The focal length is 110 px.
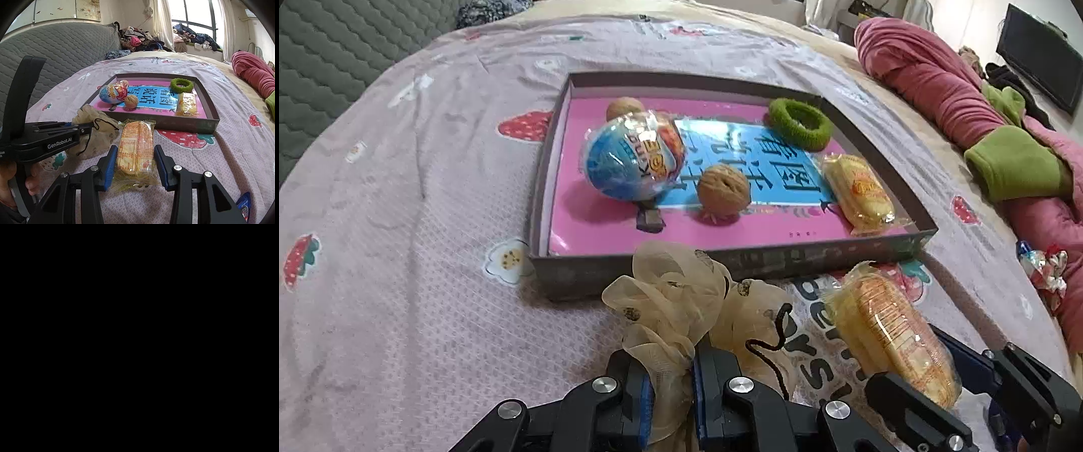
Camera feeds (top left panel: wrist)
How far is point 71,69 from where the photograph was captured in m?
0.650

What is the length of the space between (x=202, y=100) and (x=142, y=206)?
0.893 ft

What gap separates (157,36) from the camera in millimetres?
1766

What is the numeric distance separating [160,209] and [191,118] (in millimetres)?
146

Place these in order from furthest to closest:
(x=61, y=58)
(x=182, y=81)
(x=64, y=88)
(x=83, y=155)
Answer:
(x=61, y=58)
(x=64, y=88)
(x=182, y=81)
(x=83, y=155)

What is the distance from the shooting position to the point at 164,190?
10.5cm

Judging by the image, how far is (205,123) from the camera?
162 mm

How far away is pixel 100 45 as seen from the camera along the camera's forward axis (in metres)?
0.935

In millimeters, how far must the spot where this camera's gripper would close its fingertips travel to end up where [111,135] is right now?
54

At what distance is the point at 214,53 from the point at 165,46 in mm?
1345

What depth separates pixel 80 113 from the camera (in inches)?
6.32

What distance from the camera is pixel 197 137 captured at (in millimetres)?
168

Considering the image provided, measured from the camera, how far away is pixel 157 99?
26.6cm

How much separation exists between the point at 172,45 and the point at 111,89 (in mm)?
2382

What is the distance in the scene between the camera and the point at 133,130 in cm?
12.9

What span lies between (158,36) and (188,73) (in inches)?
84.40

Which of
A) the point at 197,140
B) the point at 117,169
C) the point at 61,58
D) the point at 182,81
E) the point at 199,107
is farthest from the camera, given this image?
the point at 61,58

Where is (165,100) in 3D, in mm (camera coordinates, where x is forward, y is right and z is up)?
(261, 75, 51)

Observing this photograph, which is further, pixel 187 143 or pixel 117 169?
pixel 187 143

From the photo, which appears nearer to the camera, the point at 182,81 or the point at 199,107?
the point at 199,107

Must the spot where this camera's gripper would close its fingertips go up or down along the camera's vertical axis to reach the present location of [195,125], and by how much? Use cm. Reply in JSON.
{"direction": "up", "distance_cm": 2.8}

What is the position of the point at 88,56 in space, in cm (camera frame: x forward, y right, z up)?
(80.2, -45.8, 60.9)

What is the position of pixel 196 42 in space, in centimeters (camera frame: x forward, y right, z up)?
(174.0, 147.1, 191.0)

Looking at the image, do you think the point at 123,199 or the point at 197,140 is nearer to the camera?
the point at 123,199

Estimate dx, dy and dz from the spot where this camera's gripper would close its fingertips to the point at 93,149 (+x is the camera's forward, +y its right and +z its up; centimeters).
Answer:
(1.7, -6.6, -0.7)

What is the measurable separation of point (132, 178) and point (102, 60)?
1227 mm

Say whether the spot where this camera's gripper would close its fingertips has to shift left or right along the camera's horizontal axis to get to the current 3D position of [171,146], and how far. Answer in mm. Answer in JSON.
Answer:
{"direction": "right", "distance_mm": 55}
